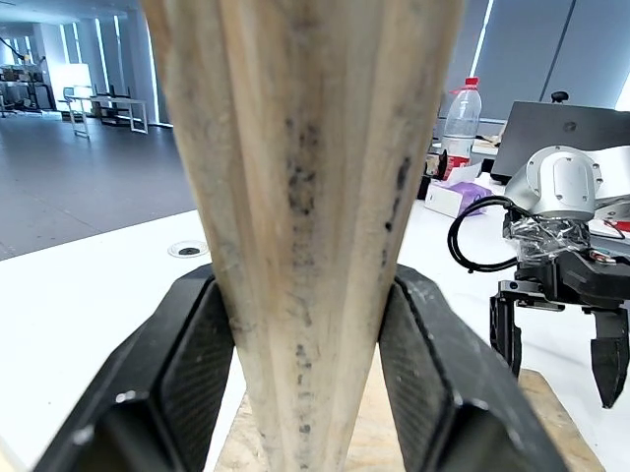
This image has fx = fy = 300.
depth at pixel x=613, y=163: 0.28 metres.
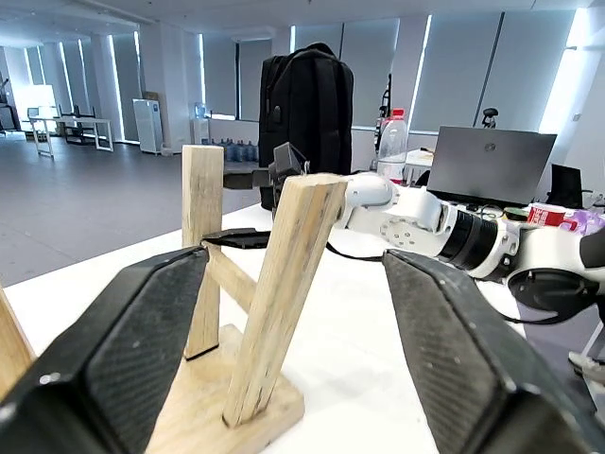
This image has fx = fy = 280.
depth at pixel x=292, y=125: 0.71 metres.
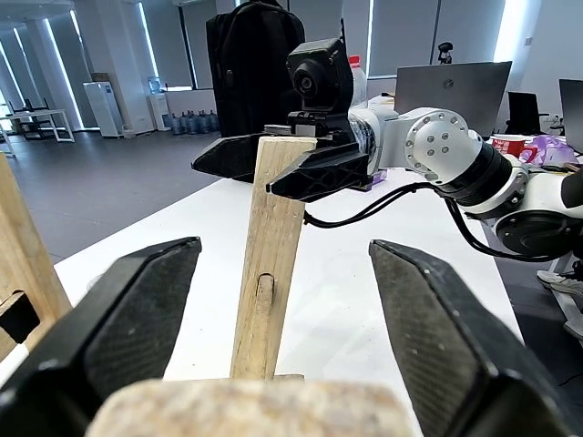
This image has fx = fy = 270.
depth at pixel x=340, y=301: 0.39 metres.
